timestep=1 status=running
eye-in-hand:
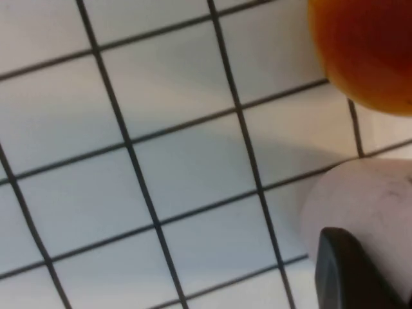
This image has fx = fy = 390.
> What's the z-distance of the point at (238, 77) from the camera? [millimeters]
202 mm
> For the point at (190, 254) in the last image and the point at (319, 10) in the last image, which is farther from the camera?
The point at (190, 254) in the last image
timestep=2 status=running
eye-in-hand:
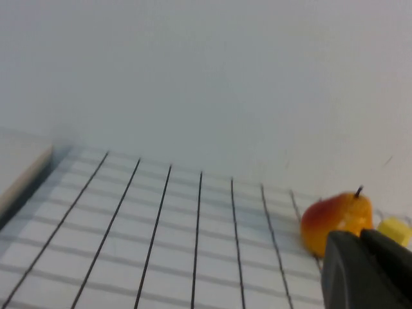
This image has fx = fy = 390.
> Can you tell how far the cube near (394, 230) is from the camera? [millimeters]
524 mm
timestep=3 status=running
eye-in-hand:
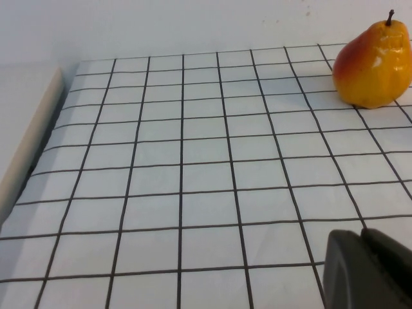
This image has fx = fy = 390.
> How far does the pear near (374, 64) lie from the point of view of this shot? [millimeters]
411 mm
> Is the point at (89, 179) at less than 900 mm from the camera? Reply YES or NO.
YES
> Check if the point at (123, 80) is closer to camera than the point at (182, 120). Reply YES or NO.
NO
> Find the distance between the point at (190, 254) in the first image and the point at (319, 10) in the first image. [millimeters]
137 mm
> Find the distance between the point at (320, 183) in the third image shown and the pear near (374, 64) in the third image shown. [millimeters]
147 mm
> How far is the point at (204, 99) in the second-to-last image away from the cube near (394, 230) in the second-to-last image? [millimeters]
315 mm
